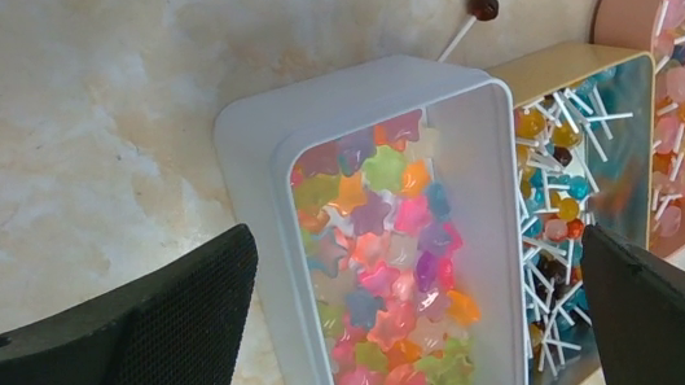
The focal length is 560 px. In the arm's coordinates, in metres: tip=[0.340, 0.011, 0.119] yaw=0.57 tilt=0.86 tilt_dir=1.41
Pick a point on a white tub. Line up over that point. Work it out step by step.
White tub: pixel (249, 136)
Going straight down, the gripper lands at: (262, 160)
Gap right in the image ≈ -0.018 m
Gap up in the image ≈ 0.017 m
Image right, in the arm's axes = (cos(yaw), sin(yaw)) = (cos(0.57), sin(0.57)) = (0.842, 0.540)
Image up, in the arm's axes = (-sin(yaw), cos(yaw)) = (-0.540, 0.842)
Move = gap right × image right + gap up × image up = -0.018 × (0.842, 0.540) + 0.017 × (-0.540, 0.842) = (-0.024, 0.005) m
Goal = tip + move = (0.340, 0.011) + (-0.024, 0.005) = (0.316, 0.016) m
Length of the move = √((-0.024)² + 0.005²) = 0.025 m
Lined up before moving (within 0.02 m)? 0.025 ≥ 0.02, so no
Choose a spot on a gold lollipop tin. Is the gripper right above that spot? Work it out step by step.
Gold lollipop tin: pixel (566, 70)
Going straight down, the gripper lands at: (262, 160)
Gap right in the image ≈ 0.137 m
Gap up in the image ≈ 0.031 m
Image right, in the arm's axes = (cos(yaw), sin(yaw)) = (cos(0.57), sin(0.57)) = (0.842, 0.540)
Image up, in the arm's axes = (-sin(yaw), cos(yaw)) = (-0.540, 0.842)
Move = gap right × image right + gap up × image up = 0.137 × (0.842, 0.540) + 0.031 × (-0.540, 0.842) = (0.099, 0.100) m
Goal = tip + move = (0.340, 0.011) + (0.099, 0.100) = (0.439, 0.111) m
Length of the move = √(0.099² + 0.100²) = 0.141 m
Lined up (within 0.02 m)? 0.141 ≥ 0.02, so no
